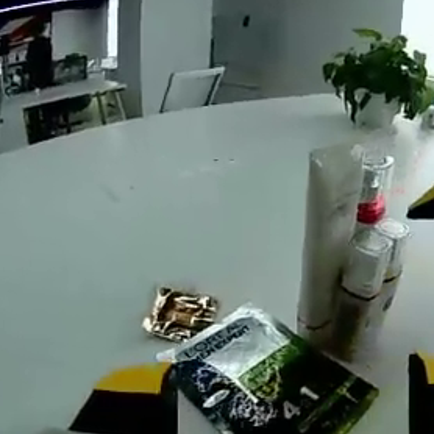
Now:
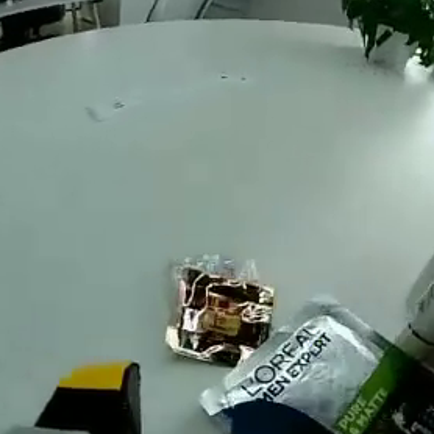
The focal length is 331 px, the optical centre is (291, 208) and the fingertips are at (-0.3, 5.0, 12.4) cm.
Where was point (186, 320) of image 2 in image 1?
[159, 316]
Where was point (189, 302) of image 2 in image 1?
[162, 306]
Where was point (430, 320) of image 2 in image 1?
[302, 308]
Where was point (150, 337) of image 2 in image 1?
[136, 326]
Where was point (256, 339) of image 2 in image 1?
[203, 328]
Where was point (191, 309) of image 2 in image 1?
[162, 310]
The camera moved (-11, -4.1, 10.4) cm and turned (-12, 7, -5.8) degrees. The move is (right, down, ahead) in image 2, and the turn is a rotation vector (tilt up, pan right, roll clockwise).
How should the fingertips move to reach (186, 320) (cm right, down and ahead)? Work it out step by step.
Same point in image 1: (159, 316)
Lens distortion: significant, but it mostly cancels in the depth
With the camera's turn undone = (159, 316) rotated by (12, -7, 5.8) degrees = (109, 231)
Shift in y = 231 - 320 = -89 px
Pixels from centre = 231 - 208 = 23 px
Depth = (focal length * move down - pixels from centre * move ahead) / shift = (331 * (-4.1) - 23 * 10.4) / (-89) = (-1357.1 - 239.2) / (-89) = -1596.3 / (-89) = 17.9 cm
Right of the camera: about -6.1 cm
Down from the camera: about 6.6 cm
Offset = (right, down, depth) - fingertips = (-6.1, 6.6, 17.9) - (-0.3, 5.0, 12.4) = (-5.8, 1.6, 5.5) cm
Between the fingers? no
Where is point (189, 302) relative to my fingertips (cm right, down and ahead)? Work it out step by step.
Same point in image 1: (162, 306)
Lens distortion: significant, but it mostly cancels in the depth
With the camera's turn undone = (162, 306) rotated by (12, -7, 5.8) degrees = (112, 222)
Shift in y = 222 - 302 = -80 px
Pixels from centre = 222 - 208 = 14 px
Depth = (focal length * move down - pixels from centre * move ahead) / shift = (331 * (-4.1) - 14 * 10.4) / (-80) = (-1357.1 - 145.6) / (-80) = -1502.7 / (-80) = 18.8 cm
Right of the camera: about -6.2 cm
Down from the camera: about 5.7 cm
Offset = (right, down, depth) - fingertips = (-6.2, 5.7, 18.8) - (-0.3, 5.0, 12.4) = (-5.9, 0.7, 6.4) cm
Between the fingers? no
